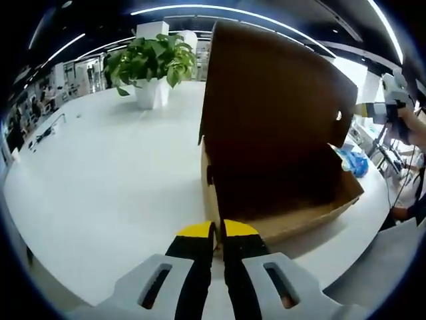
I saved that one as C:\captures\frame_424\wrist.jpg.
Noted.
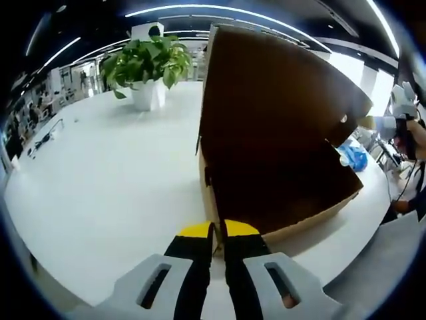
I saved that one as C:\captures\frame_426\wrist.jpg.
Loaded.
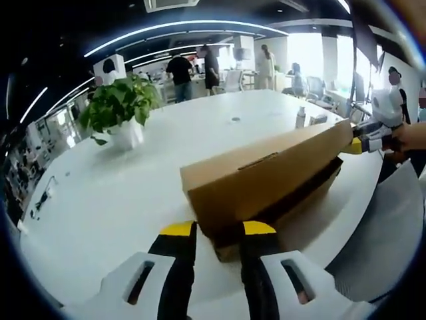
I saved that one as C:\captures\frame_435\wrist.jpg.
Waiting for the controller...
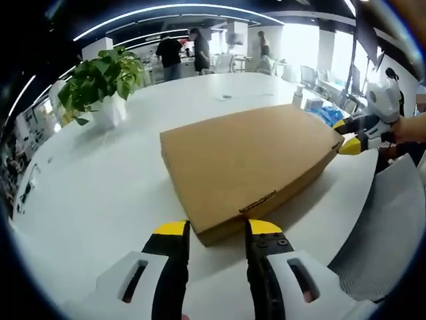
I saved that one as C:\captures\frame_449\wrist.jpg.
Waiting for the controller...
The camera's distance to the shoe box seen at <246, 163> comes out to 0.144m.
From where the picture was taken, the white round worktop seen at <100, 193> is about 0.214m away.
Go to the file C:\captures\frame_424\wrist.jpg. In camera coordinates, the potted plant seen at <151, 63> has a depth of 0.338m.
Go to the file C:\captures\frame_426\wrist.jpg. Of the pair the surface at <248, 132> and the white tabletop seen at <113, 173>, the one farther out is the white tabletop seen at <113, 173>.
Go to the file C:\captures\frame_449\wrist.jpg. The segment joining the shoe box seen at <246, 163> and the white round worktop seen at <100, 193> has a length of 0.297m.
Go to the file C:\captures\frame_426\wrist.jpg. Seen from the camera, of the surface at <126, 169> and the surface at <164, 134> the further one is the surface at <164, 134>.
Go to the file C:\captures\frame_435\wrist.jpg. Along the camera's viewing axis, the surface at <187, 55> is 4.549m out.
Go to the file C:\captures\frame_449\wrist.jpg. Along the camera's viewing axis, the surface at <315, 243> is 0.146m out.
